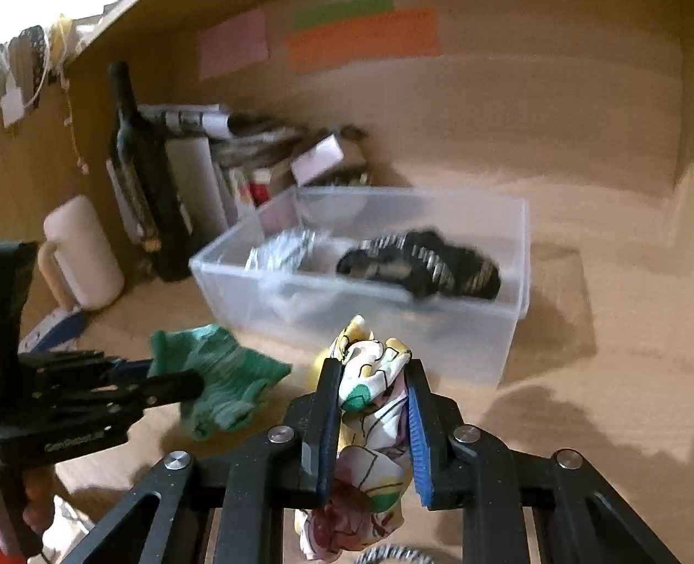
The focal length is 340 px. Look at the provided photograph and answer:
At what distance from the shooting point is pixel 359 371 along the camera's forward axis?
107mm

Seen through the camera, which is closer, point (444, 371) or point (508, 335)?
point (508, 335)

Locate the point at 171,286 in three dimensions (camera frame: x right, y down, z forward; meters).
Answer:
(-0.216, 0.005, 0.376)

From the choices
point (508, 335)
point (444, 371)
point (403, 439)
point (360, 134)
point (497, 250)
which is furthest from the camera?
point (360, 134)

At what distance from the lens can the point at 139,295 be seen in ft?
1.227

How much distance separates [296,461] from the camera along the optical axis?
7.1cm

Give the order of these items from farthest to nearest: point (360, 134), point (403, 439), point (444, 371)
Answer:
point (360, 134) → point (444, 371) → point (403, 439)

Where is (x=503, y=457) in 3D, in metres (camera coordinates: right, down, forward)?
(0.034, 0.039, 0.061)

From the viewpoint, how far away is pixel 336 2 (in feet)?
1.001

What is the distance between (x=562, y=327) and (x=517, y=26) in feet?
1.017

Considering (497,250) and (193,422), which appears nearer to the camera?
(193,422)

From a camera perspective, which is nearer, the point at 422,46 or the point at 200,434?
the point at 200,434

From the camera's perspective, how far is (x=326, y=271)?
263mm

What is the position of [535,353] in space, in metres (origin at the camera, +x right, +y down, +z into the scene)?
(0.132, 0.050, 0.208)

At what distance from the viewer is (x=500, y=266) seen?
292 mm

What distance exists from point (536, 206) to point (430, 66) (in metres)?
0.209

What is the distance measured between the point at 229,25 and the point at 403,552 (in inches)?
23.20

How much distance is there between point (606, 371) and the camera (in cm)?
17.7

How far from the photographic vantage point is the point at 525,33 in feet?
0.815

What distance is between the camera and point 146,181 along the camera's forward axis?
31.9cm

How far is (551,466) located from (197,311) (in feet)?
1.088

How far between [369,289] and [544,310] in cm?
15.6

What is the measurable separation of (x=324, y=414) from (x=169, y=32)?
608 mm
